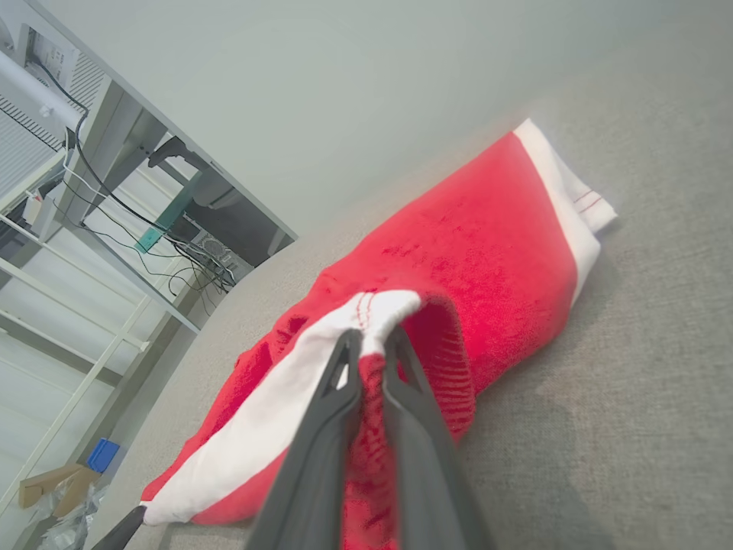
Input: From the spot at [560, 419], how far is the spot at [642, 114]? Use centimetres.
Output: approx. 18.6 cm
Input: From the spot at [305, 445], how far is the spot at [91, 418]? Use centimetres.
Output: approx. 192.5 cm
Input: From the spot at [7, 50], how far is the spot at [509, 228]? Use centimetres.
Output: approx. 104.5 cm
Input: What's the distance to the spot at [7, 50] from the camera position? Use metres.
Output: approx. 0.705 m
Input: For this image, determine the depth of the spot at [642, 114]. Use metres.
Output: approx. 0.211 m
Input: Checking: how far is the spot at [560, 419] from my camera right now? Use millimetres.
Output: approx. 136 mm
